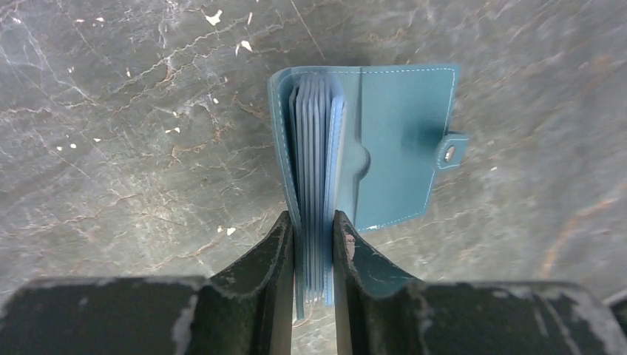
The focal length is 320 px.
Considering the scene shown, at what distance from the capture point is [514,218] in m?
0.308

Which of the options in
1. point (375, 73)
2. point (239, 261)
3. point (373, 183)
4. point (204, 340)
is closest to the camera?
point (204, 340)

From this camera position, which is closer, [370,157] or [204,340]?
[204,340]

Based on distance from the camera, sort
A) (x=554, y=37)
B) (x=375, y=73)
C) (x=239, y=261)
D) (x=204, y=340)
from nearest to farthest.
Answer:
(x=204, y=340), (x=239, y=261), (x=375, y=73), (x=554, y=37)

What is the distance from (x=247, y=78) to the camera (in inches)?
8.52

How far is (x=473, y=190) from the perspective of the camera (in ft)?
0.944

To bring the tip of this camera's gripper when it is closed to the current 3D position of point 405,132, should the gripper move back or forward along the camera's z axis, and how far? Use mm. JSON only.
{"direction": "forward", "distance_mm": 31}

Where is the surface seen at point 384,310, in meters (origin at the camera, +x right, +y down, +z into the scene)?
(0.009, 0.017, 0.041)

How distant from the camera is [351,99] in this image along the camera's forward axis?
0.536 ft

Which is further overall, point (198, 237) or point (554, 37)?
point (554, 37)

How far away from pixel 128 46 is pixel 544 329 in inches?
9.21

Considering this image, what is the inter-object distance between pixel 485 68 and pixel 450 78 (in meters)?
0.123

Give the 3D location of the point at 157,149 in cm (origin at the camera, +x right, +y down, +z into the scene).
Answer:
(-10.5, -1.9, 20.8)

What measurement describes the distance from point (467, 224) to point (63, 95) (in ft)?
1.051

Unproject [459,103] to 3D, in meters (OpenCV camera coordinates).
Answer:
(0.118, -0.063, 0.267)

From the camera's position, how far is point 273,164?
23.2cm

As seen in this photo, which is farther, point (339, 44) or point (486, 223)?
point (486, 223)

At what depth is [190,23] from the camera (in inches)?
7.91

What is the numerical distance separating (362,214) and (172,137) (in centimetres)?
13.3

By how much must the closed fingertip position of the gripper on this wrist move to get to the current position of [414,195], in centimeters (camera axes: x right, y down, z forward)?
(6.3, -0.8, 5.3)

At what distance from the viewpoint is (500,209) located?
0.301 meters

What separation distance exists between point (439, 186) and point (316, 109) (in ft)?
0.635

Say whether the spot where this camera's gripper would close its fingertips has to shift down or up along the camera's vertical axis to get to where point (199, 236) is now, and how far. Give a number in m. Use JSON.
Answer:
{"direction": "down", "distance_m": 0.022}

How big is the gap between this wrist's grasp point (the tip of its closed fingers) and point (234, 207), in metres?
0.099

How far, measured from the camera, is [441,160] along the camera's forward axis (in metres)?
0.177

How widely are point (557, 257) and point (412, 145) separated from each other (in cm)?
26.9

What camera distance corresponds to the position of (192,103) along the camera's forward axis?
0.687 ft
